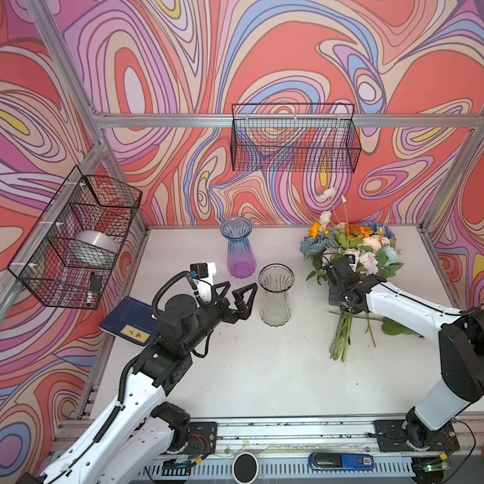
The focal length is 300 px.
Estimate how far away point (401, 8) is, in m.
0.755
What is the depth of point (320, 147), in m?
1.036
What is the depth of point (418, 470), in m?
0.718
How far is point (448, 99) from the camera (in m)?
0.915
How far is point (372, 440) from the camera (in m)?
0.751
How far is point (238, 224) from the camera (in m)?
0.975
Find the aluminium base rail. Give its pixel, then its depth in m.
(284, 448), 0.735 m
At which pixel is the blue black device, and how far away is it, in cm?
(322, 461), 66.5 cm
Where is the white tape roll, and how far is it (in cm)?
(96, 249), 71.2 cm
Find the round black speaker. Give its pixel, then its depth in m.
(245, 466), 0.663 m
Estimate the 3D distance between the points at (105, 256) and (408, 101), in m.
0.984
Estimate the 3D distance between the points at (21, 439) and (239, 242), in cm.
69.0
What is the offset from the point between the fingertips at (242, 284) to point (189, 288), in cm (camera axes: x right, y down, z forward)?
-9.8, -0.3, -11.4
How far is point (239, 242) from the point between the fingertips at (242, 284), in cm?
23.6
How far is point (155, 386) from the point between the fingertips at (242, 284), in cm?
29.8
